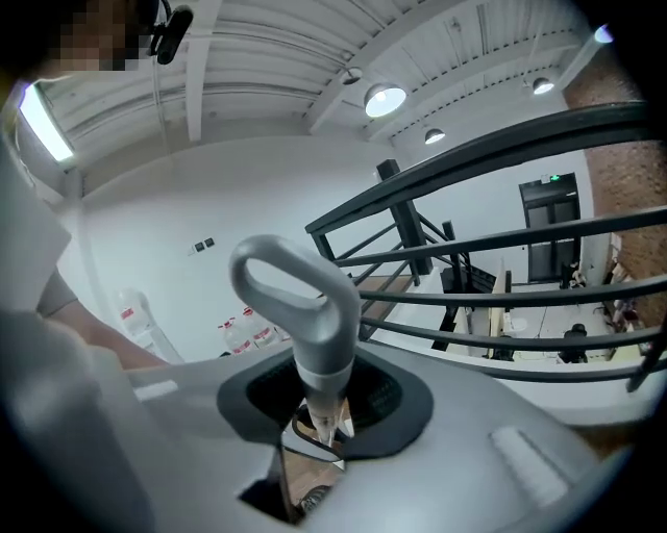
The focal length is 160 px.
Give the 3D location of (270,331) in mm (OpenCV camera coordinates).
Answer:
(-677, 780, 1644)

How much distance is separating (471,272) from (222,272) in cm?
551.1

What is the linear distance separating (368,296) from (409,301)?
0.202 metres

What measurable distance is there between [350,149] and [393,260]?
11.411 ft

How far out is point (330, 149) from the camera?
2.635m

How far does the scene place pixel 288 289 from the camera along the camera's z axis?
2.062 meters

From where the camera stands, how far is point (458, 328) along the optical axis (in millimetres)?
2203

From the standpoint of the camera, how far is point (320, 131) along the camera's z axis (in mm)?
2509

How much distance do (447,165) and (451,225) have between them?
9.358 ft

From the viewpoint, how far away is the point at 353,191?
9.548 feet

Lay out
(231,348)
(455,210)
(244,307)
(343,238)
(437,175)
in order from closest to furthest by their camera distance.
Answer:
(437,175) → (231,348) → (244,307) → (343,238) → (455,210)

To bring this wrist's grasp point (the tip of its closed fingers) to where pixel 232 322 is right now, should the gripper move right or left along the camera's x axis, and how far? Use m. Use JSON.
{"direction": "left", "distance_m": 1.046}

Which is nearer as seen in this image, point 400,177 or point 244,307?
point 400,177

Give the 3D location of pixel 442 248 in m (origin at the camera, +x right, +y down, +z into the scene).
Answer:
(0.314, -0.041, 0.386)

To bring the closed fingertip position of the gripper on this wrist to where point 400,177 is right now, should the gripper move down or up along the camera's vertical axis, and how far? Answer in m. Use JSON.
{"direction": "up", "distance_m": 0.282}

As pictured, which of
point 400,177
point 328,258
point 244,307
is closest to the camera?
point 400,177

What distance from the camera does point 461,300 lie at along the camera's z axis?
0.397 m

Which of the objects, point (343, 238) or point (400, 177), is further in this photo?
point (343, 238)

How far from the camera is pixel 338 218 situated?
24.30 inches

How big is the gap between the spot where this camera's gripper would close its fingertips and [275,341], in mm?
1868

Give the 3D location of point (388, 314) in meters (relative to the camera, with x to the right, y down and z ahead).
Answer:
(0.450, 0.404, 1.148)

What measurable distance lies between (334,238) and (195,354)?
2.456m

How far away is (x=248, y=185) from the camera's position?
5.896ft

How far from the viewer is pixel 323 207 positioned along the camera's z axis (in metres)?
2.465

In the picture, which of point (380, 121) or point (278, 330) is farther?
point (380, 121)

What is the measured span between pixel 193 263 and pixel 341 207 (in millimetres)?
1779

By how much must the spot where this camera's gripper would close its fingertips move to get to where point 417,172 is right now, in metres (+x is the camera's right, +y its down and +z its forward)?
(0.224, -0.280, 0.225)
